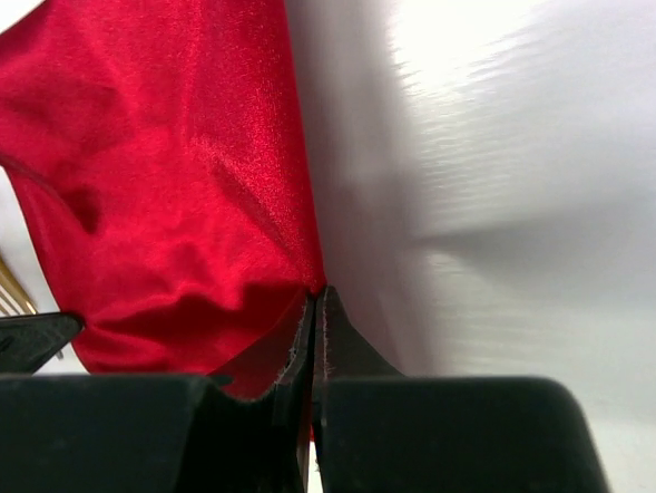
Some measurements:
Question: Where along the depth axis is the surface at (165, 192), counting from the camera?
Answer: 20.9 cm

Question: Length of the straight line joining the surface at (610, 99) and the surface at (619, 80)?
Answer: 0.5 cm

Question: The surface at (388, 347) nearer to the lens than the surface at (619, 80)? Write 1 for yes and 0 for no.
Answer: 0

Question: From the surface at (307, 310), how far is the surface at (586, 141)?
Answer: 9.1 cm

Question: Which one is more distant from the lens: the surface at (149, 156) or the surface at (586, 141)?
Answer: the surface at (149, 156)

Question: Kindly provide the distance between the surface at (165, 192) and the surface at (388, 347).
Answer: 12.5 cm

